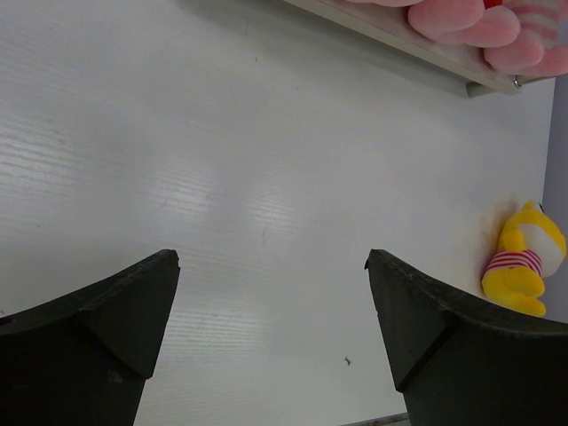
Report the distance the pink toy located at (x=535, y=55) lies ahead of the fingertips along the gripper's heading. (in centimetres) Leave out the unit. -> 28.1
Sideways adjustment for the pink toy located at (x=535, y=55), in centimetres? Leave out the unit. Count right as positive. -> 27.1
